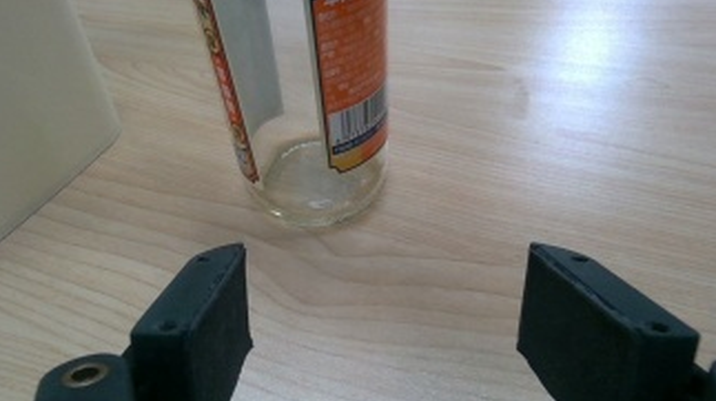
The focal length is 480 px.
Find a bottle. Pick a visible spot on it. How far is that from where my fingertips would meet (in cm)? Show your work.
Where the fingertips would meet: at (380, 278), depth ≈ 11.2 cm
Bottle: at (322, 29), depth ≈ 13.6 cm
Ahead = object depth - fingertip depth = 13.6 - 11.2 = 2.4 cm
Right of the fingertips ≈ -1.5 cm
Down from the fingertips ≈ -6.9 cm
Straight-line distance = sqrt(ahead^2 + right^2 + down^2) = sqrt(2.4^2 + (-1.5)^2 + (-6.9)^2) = 7.5 cm
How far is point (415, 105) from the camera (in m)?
0.249
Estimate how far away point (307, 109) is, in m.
0.154
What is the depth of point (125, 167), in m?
0.233
